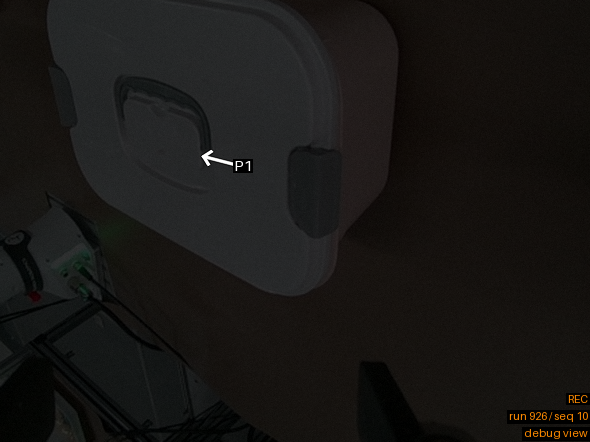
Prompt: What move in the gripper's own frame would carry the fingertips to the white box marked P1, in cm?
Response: left 2.0, up 5.2, forward 26.5

